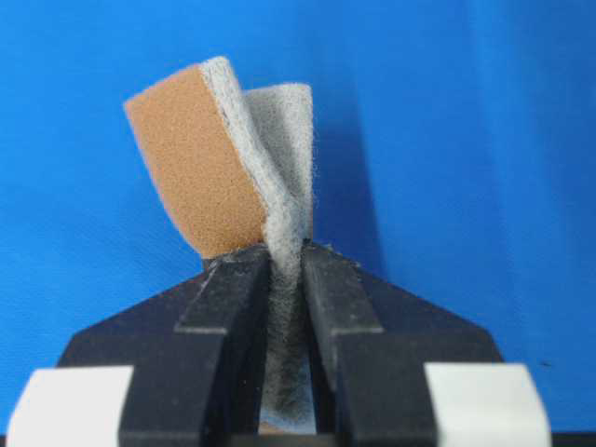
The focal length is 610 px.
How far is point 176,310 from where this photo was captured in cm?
9.6

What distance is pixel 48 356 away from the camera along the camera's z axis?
172 millimetres

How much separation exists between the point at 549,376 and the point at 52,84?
0.613 ft

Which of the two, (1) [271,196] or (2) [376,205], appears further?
(2) [376,205]

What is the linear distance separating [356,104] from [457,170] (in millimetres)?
42

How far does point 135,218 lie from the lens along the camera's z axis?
189 millimetres

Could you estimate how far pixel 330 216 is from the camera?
200 millimetres

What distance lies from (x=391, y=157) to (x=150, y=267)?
0.289ft

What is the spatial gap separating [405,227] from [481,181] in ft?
0.105

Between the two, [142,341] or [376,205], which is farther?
[376,205]

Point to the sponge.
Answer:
(200,157)

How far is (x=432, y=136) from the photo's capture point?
0.210 meters

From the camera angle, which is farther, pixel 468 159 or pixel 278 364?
pixel 468 159

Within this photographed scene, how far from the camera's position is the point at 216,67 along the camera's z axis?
0.158 meters

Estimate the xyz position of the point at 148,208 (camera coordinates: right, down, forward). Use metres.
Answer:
(-0.046, -0.008, 0.191)

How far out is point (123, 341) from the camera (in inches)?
3.23

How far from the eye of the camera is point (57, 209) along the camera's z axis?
186 mm

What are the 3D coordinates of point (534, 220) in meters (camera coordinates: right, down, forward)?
(0.081, -0.004, 0.205)
